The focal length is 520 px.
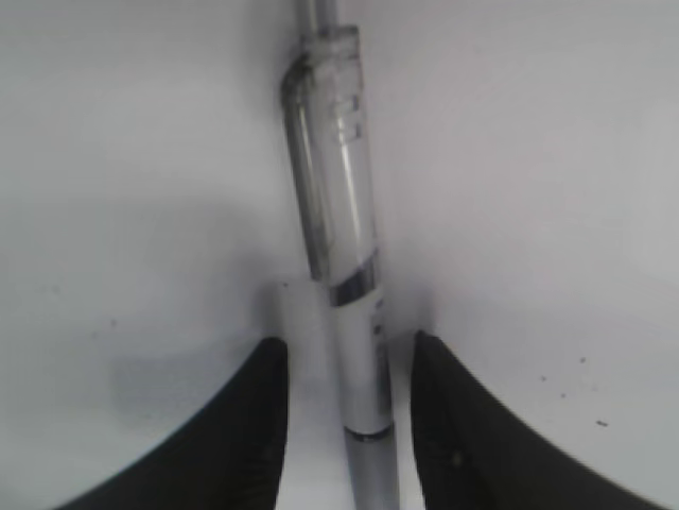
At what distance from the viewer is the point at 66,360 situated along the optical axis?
0.381ft

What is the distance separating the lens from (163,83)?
0.322ft

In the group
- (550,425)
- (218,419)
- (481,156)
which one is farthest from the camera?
(550,425)

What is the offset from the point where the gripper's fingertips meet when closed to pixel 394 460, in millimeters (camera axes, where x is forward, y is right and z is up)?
(2, 10, -20)

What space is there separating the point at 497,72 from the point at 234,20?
50mm

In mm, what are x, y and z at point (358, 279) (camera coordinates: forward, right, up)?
(104, 4, -8)

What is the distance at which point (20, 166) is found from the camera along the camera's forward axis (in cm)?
10.2

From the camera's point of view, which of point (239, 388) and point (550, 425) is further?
point (550, 425)

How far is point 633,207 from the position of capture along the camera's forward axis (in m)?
0.111

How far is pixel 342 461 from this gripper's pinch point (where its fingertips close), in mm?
24

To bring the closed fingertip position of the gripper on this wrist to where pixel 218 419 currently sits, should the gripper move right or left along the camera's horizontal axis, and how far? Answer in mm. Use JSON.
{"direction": "left", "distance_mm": 22}

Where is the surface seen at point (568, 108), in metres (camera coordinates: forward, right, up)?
(0.103, 0.045, 0.025)

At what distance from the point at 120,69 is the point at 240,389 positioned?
6.2 centimetres

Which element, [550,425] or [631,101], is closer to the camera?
[631,101]

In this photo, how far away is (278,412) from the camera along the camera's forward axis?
4.13 inches

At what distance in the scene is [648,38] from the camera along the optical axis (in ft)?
0.326

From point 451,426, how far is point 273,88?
0.223 ft

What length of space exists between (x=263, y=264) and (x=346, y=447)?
0.047 meters

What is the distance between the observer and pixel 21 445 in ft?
0.403

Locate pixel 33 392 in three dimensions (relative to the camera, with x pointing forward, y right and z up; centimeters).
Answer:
(11.8, -6.9, -3.5)

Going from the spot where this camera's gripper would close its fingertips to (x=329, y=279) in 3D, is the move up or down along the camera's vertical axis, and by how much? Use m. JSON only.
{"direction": "up", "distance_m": 0.023}

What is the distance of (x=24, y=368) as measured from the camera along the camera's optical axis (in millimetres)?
116

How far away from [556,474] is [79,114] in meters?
0.099

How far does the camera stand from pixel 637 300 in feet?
0.386

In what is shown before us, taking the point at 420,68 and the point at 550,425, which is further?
the point at 550,425

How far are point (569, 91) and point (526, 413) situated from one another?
0.245 feet

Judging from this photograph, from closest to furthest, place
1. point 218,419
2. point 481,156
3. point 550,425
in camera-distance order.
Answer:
point 218,419 → point 481,156 → point 550,425
